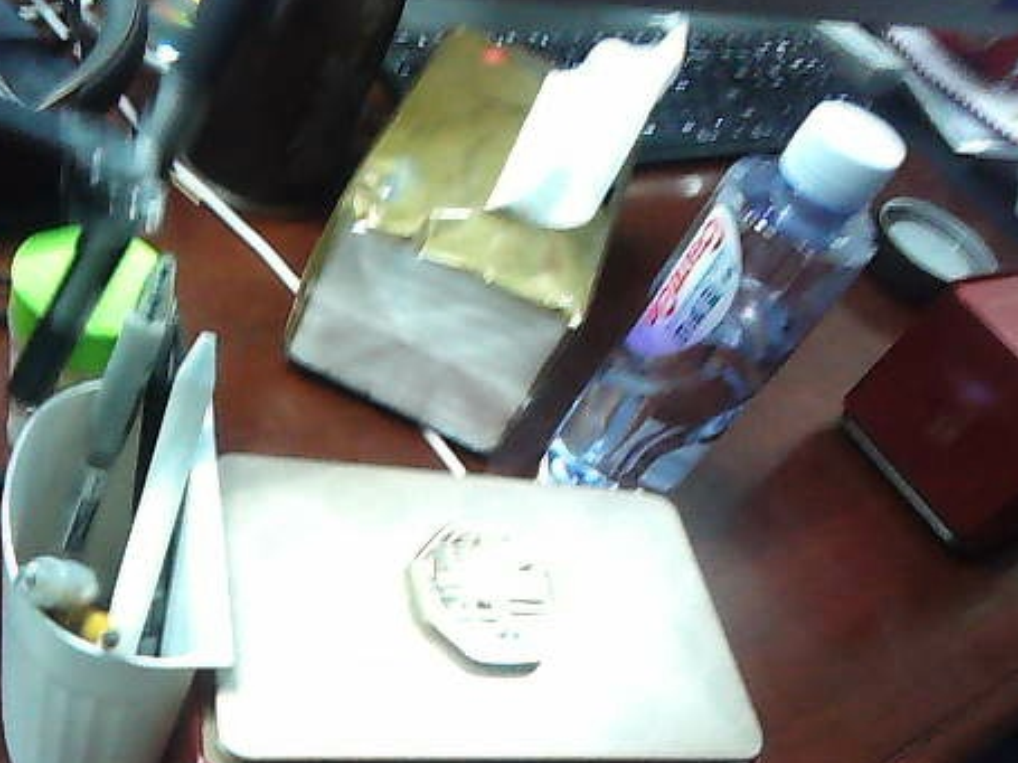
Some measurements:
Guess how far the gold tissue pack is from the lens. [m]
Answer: 0.385
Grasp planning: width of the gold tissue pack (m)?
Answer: 0.100
